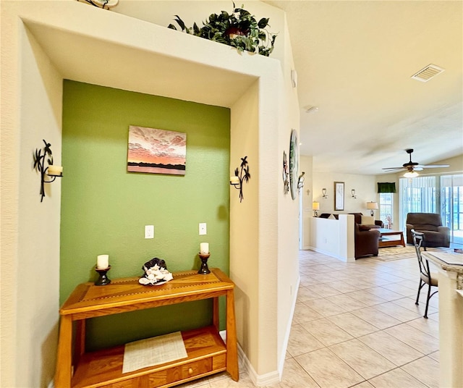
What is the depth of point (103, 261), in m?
1.652
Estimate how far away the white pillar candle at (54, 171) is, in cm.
136.1
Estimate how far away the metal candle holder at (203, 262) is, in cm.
191.1
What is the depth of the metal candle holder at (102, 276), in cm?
164.6
